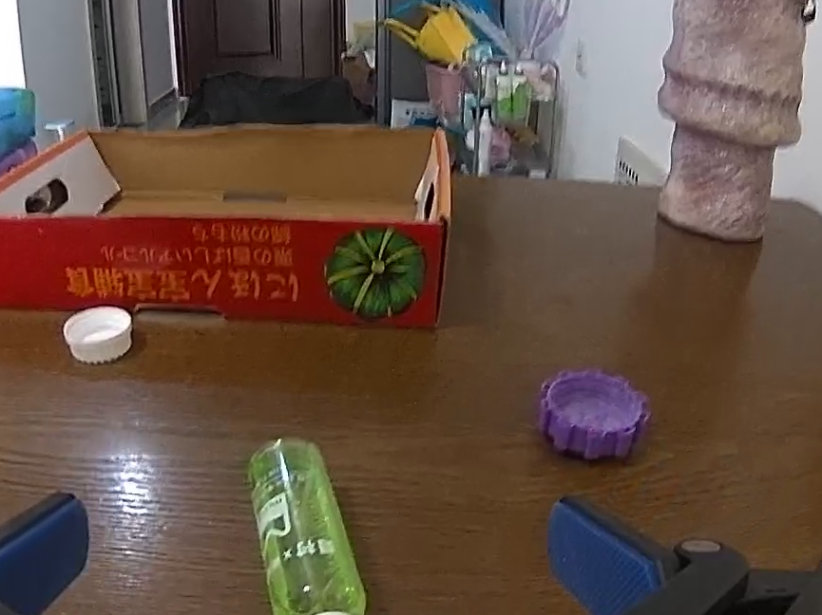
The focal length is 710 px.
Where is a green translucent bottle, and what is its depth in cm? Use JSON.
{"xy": [315, 588], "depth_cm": 22.4}
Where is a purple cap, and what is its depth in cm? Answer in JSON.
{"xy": [595, 413], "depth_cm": 31.9}
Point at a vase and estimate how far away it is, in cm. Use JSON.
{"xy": [733, 87], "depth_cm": 48.1}
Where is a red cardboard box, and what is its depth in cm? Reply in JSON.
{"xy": [162, 191], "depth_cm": 63.7}
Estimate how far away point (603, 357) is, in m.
0.395
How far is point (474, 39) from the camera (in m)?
2.472
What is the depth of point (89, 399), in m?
0.366
